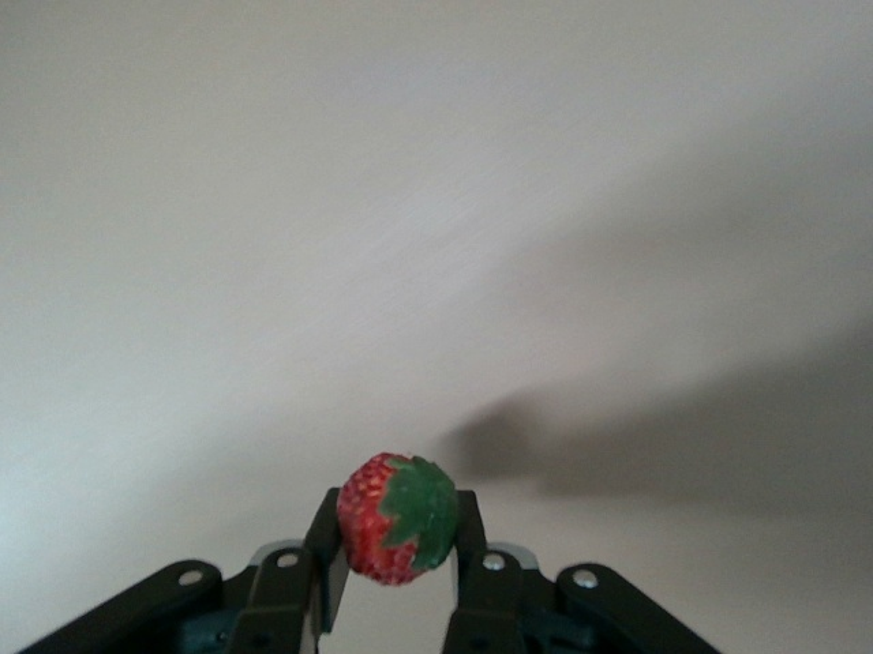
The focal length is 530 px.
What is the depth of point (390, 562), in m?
0.120
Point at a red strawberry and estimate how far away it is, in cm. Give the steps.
Pixel: (398, 500)
Endpoints: (388, 583), (404, 456)
Size in pixels = sqrt((404 - 388)**2 + (583 - 456)**2) = 128 px
True size ~ 3.0 cm
Distance from the camera = focal length * true size / size in pixels = 530 * 3.0 / 128 = 12.4 cm
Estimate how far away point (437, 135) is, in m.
0.173
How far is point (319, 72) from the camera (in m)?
0.182
